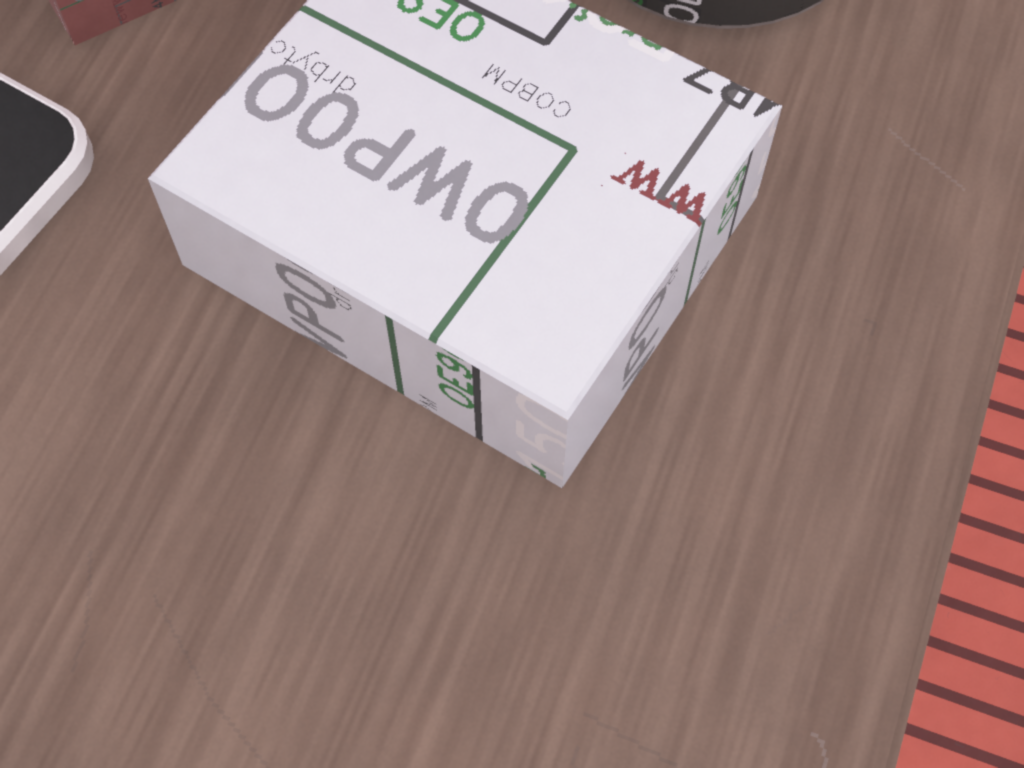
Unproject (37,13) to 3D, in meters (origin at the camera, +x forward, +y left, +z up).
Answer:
(0.305, 0.102, 0.079)

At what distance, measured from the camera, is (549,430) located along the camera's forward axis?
0.238 metres

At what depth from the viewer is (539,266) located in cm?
24.2

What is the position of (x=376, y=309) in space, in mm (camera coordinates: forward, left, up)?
(239, 23, 12)

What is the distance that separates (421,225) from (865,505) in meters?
0.094

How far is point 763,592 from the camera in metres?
0.249

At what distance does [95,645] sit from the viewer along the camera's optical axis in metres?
0.245

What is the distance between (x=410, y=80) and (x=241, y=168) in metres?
0.035

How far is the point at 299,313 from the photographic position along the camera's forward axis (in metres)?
0.261

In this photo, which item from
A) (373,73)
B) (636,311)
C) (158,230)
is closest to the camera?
(636,311)

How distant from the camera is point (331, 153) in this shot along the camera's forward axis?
9.90 inches

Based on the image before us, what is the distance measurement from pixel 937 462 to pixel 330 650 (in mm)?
114

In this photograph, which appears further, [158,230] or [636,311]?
[158,230]

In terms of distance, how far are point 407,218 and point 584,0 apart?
3.48 inches

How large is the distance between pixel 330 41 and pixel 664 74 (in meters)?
0.062

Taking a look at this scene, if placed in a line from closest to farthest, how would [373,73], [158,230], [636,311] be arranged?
[636,311] → [373,73] → [158,230]

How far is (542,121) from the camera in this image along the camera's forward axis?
255mm

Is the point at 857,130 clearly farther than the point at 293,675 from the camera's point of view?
Yes

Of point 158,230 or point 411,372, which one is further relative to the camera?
point 158,230

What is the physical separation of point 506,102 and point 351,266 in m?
0.043

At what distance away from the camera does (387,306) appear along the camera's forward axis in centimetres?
23.8

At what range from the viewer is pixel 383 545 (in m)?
0.253

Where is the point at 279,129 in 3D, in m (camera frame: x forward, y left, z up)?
(0.254, 0.041, 0.045)
